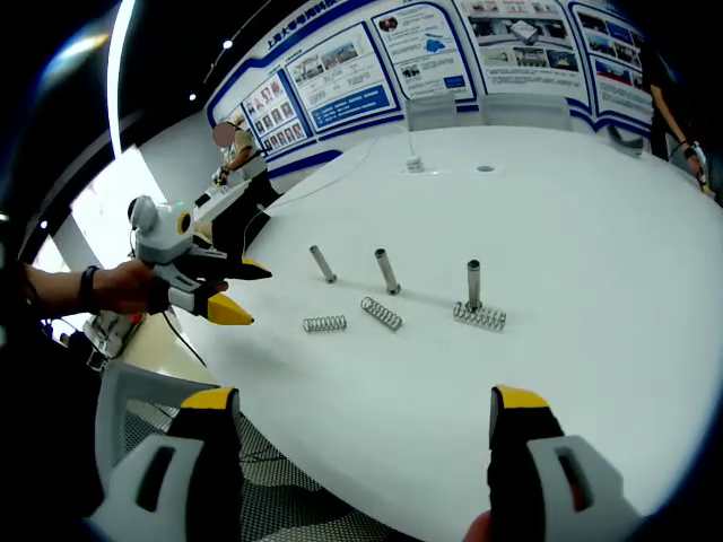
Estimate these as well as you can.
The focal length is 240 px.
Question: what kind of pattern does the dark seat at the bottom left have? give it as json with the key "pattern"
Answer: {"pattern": "mesh"}

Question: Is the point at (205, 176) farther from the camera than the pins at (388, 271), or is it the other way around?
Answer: The point at (205, 176)

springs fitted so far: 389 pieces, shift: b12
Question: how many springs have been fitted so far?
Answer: 389 pieces

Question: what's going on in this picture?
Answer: a fisheye view over a white table with some small metal parts on it, with gripper jaws at the bottom edge and someone at the left holding another gripper device.

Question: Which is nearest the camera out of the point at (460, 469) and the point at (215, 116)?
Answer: The point at (460, 469)

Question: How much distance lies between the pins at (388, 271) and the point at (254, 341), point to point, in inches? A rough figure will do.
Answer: 8 inches

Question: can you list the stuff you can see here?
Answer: there's a white table, metal springs, upright metal pins, yellow-tipped grippers, chairs, a few people and wall posters.

